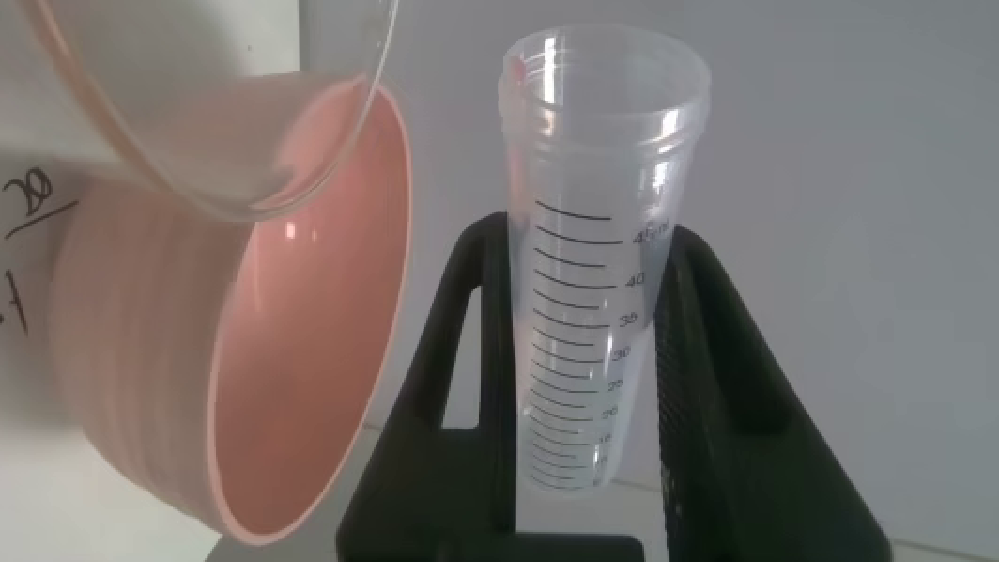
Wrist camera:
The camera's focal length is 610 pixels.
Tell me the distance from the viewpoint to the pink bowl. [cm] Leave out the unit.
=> 23.6
